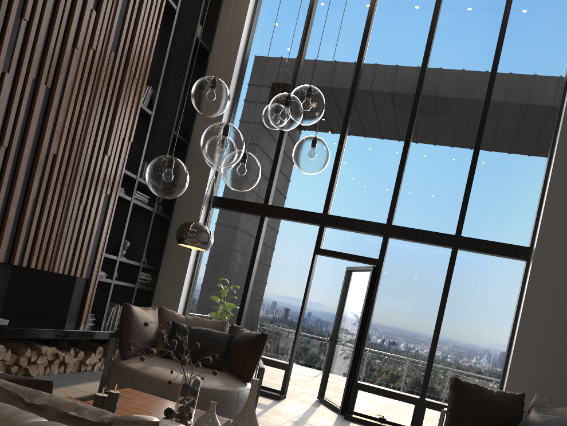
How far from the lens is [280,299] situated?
6.75m

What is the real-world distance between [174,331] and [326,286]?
1973 cm

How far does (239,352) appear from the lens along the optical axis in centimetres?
475

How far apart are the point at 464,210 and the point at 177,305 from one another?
398 centimetres

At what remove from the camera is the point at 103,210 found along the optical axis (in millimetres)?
5615

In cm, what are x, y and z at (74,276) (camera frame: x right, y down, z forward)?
(-224, 67, 533)

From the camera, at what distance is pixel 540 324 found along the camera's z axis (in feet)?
18.1

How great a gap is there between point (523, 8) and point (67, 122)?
563 centimetres

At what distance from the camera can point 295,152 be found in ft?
10.5

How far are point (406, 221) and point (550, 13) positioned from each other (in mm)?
3071

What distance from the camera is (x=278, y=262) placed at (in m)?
6.88

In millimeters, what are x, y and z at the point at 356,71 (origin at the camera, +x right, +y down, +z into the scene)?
(980, -1863, 7130)

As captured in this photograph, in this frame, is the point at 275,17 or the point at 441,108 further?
the point at 275,17

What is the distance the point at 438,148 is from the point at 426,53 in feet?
4.10

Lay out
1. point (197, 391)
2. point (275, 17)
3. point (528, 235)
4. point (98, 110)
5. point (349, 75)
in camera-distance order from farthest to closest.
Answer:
point (275, 17), point (349, 75), point (528, 235), point (98, 110), point (197, 391)

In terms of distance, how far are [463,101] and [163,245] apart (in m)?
4.42

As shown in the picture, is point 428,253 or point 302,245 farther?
point 302,245

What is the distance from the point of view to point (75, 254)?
5239 mm

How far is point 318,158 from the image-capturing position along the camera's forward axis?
10.4 feet

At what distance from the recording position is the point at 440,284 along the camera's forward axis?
6199 mm

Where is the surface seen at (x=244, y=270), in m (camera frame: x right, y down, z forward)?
(-0.54, 0.81, 7.00)

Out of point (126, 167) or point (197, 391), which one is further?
point (126, 167)

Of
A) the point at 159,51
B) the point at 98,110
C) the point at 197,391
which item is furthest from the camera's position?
the point at 159,51
